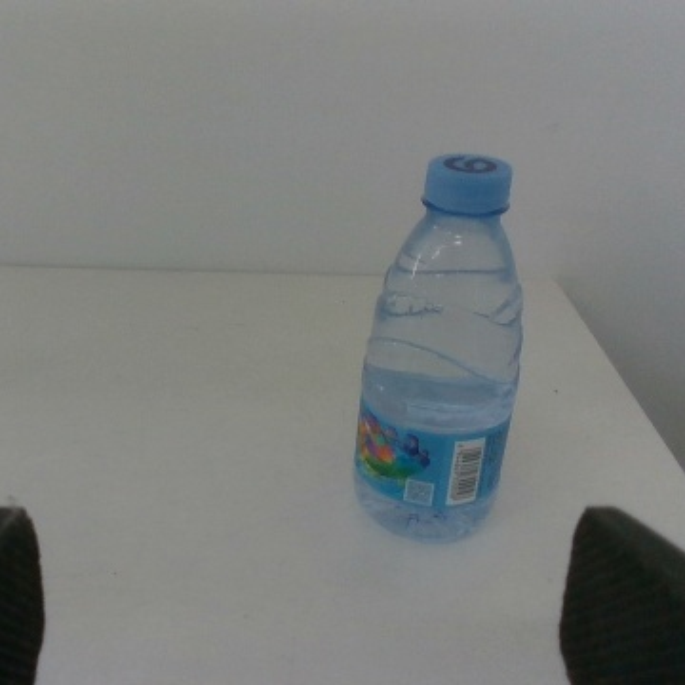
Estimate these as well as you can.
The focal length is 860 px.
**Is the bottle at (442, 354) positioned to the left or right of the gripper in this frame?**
Right, as far as I can tell.

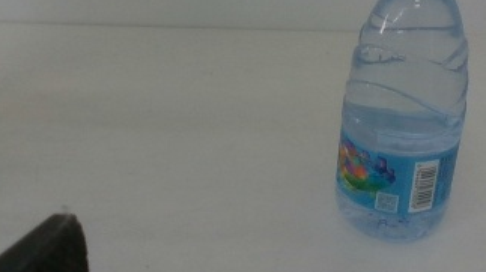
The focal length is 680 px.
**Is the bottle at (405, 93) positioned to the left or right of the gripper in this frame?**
Right, as far as I can tell.

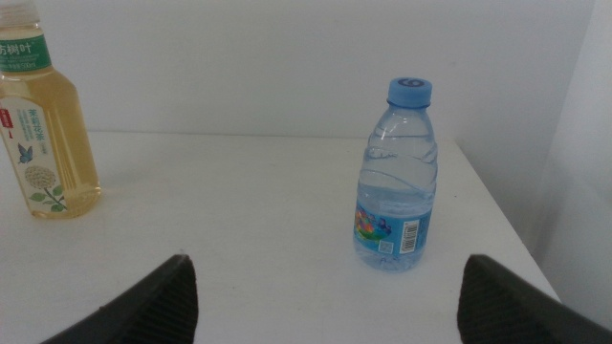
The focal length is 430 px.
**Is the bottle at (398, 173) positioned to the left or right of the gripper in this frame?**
Right, as far as I can tell.

